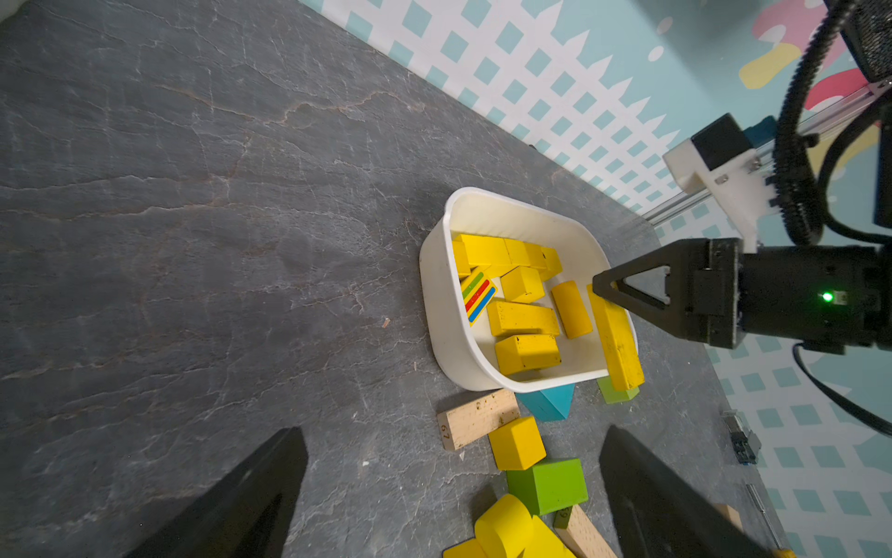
Quick check: does the white bin at x=481, y=212 need to move right to match the stationary gripper's horizontal position? Reply YES or NO.
=> NO
Which direction should the gripper move sideways to give the small yellow block at x=568, y=299 a wide berth?
=> left
If the robot picked up the small yellow block at x=568, y=299, which way would it have to carry it in the image to reach the white bin at x=481, y=212, down or up?
=> up
